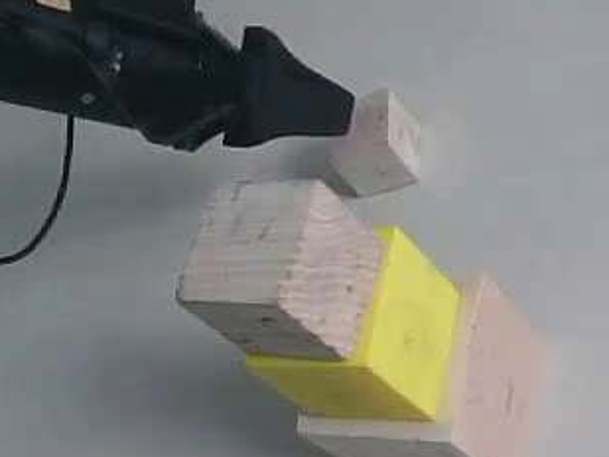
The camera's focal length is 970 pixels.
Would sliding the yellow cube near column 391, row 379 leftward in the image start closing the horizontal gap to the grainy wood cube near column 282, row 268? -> Yes.
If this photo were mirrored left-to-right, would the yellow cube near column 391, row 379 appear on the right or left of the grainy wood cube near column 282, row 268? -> Left.
